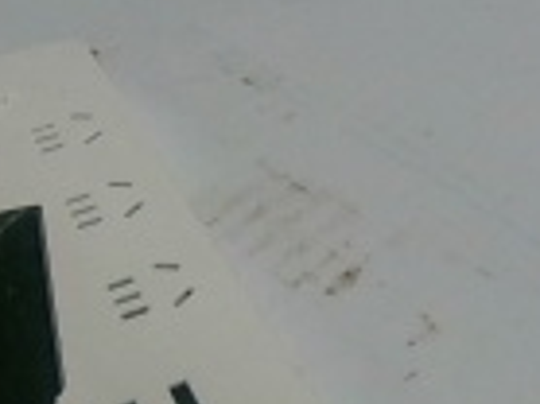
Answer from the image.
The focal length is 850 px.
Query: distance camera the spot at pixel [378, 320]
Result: 26.5cm.
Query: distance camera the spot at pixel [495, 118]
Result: 34.7cm.
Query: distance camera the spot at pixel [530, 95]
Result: 36.0cm.
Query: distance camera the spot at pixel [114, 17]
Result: 41.9cm.
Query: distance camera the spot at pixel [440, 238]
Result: 29.3cm.
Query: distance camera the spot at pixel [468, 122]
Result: 34.5cm.
